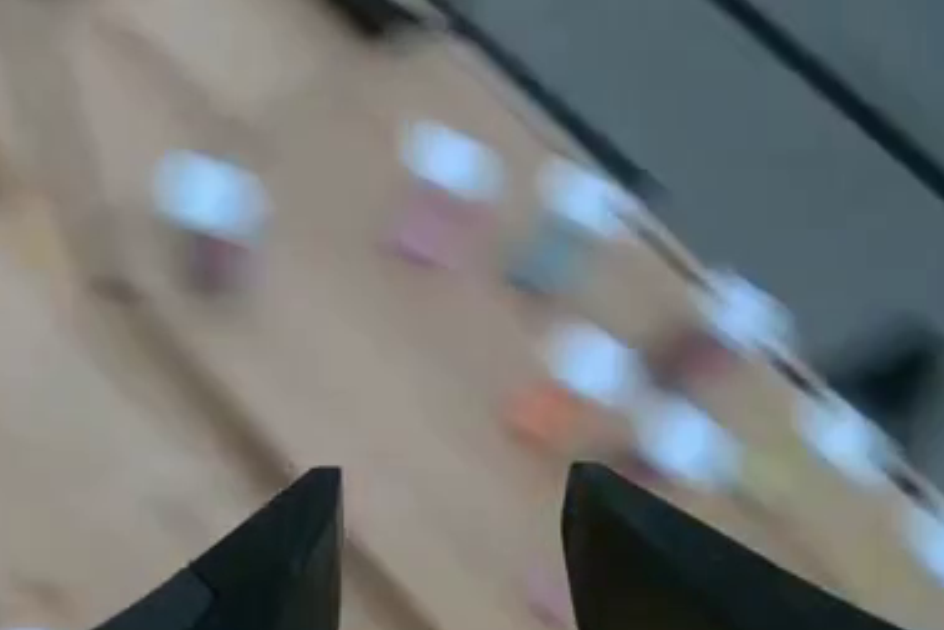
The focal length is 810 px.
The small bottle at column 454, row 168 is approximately thirty-nine millimetres in width.
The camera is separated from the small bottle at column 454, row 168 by three hundred eighty millimetres.
